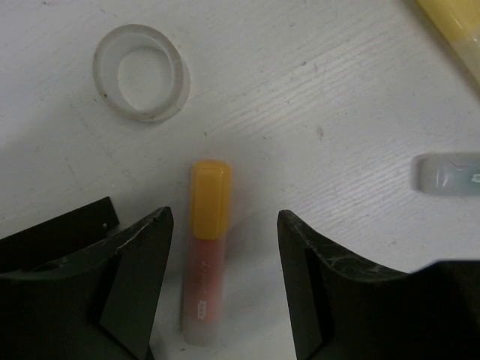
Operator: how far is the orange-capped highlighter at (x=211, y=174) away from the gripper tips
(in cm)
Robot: 2.9 centimeters
